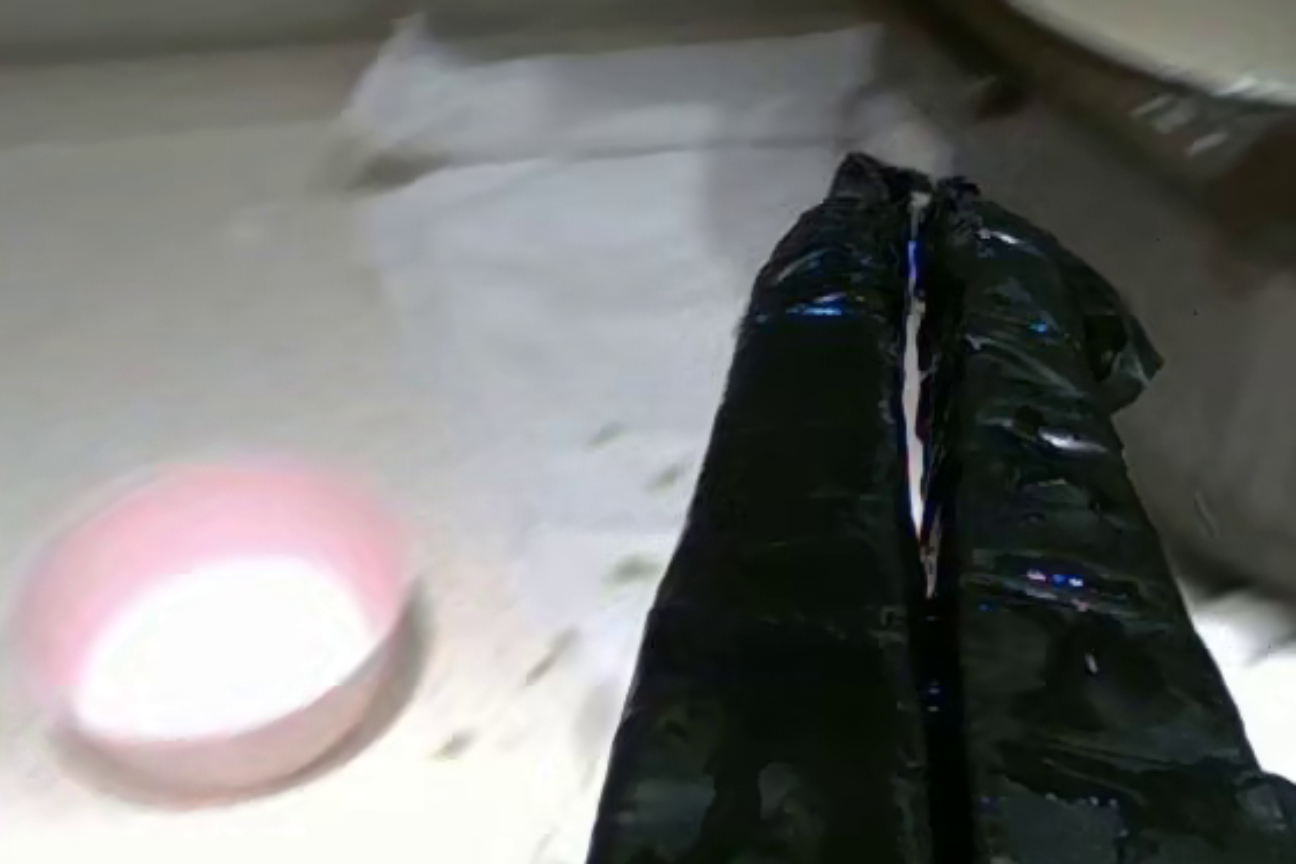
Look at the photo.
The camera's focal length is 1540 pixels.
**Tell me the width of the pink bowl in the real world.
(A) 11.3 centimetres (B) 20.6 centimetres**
A

